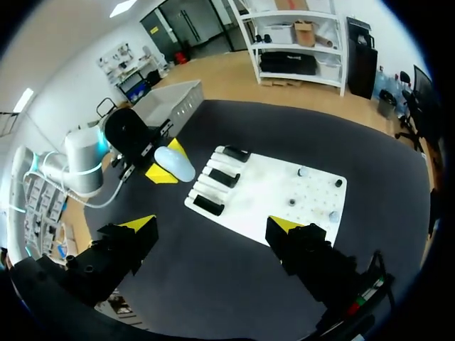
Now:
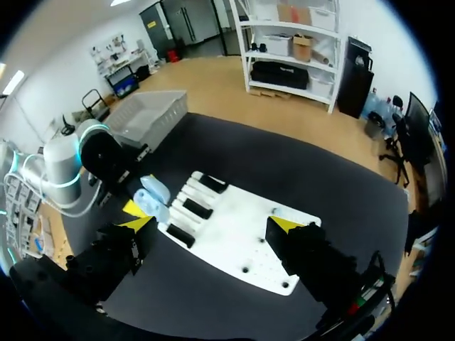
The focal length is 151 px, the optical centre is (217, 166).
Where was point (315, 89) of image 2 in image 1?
[324, 73]
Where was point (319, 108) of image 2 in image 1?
[331, 92]
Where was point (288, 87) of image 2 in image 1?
[298, 74]
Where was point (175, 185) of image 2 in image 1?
[200, 162]
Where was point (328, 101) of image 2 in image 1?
[339, 84]
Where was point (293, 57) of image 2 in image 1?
[298, 43]
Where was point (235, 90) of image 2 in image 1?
[247, 83]
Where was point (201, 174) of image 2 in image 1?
[224, 147]
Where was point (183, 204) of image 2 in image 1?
[209, 175]
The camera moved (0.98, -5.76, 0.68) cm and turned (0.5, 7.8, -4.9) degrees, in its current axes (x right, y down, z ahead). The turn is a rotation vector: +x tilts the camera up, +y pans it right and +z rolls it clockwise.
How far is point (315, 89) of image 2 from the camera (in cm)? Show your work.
Same point in image 1: (324, 73)
Lens distortion: too large to triangulate
Depth by eye: about 132.4 cm
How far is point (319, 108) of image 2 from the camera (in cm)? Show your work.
Same point in image 1: (331, 92)
Lens distortion: too large to triangulate
Depth by eye: about 141.9 cm
